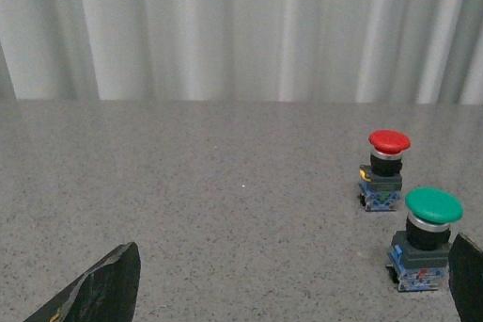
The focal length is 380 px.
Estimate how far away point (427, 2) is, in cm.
61.3
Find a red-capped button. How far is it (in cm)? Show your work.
Position in the image: (388, 142)
Edge pixels: (368, 138), (409, 146)
Apparent size = √((409 − 368)² + (146 − 138)²) = 42 px
Physical size ≈ 3.7 cm
Distance from the camera = focal length × physical size ÷ apparent size = 380 × 3.7 ÷ 42 = 33.5 cm
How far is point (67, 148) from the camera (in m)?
0.511
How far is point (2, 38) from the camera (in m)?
0.623
